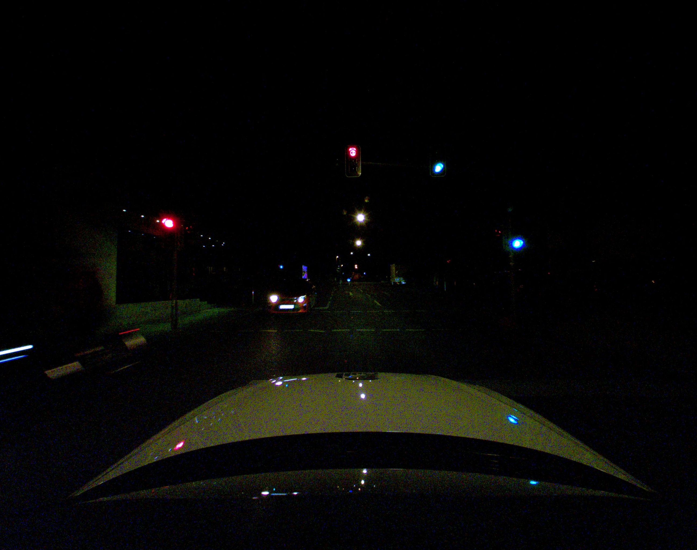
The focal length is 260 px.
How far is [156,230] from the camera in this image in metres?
8.83

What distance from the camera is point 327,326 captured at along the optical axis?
7922 mm

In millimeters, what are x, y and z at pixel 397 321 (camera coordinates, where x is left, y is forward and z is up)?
(-1479, 8746, -1585)

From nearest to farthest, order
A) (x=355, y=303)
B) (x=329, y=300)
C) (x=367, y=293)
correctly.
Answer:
1. (x=355, y=303)
2. (x=329, y=300)
3. (x=367, y=293)

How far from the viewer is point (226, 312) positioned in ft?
35.7

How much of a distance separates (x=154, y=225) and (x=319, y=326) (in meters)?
6.06

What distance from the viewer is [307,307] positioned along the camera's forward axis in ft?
34.3

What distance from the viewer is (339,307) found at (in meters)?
13.1

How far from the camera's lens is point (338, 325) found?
8.03 metres

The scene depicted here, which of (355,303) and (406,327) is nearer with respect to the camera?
(406,327)

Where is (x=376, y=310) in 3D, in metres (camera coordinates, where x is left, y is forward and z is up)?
(-1.03, 11.42, -1.62)

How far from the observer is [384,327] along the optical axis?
7.69 metres

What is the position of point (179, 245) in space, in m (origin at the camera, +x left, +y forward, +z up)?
(5.22, 7.84, 0.83)

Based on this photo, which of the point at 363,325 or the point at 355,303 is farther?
the point at 355,303

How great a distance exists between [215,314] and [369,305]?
7.15 metres

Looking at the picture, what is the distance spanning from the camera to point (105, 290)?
362cm

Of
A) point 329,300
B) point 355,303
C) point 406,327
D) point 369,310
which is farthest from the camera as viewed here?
point 329,300

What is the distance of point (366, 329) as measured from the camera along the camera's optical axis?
7321 mm

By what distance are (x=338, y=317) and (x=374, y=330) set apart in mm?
2670

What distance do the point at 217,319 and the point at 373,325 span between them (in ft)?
18.4

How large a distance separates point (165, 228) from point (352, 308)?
7.76 metres

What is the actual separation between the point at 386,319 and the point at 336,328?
2.14 metres

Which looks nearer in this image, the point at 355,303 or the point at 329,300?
the point at 355,303
